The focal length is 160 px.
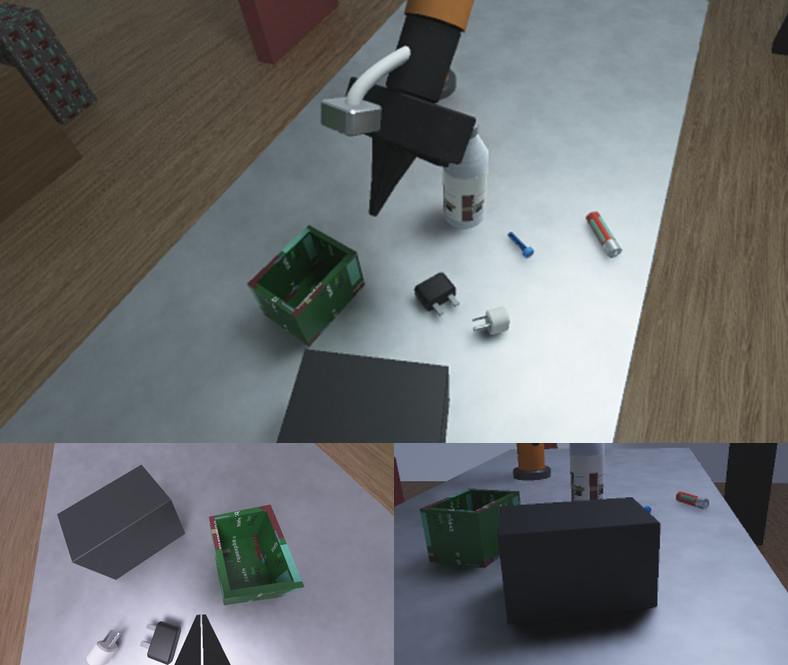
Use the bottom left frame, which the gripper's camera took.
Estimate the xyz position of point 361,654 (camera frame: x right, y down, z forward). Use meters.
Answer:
(0.189, 0.116, 0.180)

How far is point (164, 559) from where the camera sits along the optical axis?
266 mm

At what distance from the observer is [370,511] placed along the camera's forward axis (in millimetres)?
246

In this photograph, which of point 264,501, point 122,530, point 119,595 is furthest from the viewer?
point 264,501

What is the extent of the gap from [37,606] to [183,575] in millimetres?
258

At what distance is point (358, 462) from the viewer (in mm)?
1408

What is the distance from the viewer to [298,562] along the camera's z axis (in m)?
0.231

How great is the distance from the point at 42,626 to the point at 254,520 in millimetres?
367

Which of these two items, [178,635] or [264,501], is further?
[264,501]

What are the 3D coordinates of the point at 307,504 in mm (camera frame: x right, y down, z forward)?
(189, -84, 267)

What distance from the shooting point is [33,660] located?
0.231m

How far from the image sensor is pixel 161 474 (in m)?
0.354

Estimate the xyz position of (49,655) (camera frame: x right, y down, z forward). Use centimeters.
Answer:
(-21.9, 15.1, 23.0)

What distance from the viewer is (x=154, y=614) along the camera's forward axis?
9.12 inches

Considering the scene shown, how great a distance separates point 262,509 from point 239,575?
97 mm

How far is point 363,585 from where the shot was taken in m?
0.207

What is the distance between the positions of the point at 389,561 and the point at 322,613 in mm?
122

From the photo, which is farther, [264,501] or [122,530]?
[264,501]

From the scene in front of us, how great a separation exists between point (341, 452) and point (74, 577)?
221.1 cm

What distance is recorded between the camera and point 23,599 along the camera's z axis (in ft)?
4.434

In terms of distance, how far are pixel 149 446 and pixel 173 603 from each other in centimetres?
40.0

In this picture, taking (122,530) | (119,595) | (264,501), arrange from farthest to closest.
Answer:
(264,501), (119,595), (122,530)
